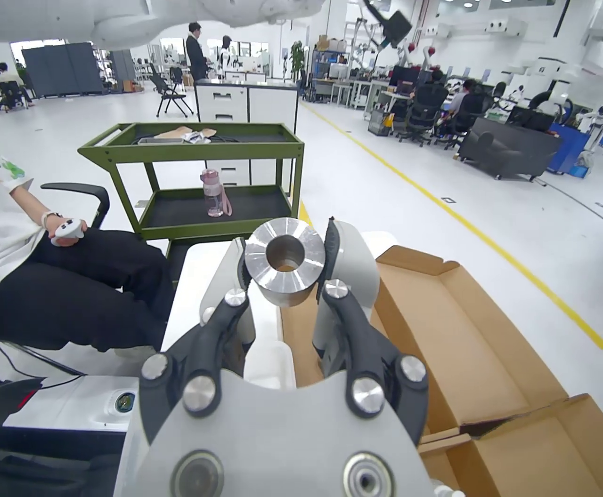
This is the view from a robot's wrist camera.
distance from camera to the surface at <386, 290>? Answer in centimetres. 43.7 cm
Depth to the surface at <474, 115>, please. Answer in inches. 118.4 in
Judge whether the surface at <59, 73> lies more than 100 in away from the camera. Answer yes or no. yes
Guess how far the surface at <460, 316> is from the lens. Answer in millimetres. 454 mm
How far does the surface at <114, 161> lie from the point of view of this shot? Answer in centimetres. 68.6 cm
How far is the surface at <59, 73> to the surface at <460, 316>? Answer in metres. 6.826 m
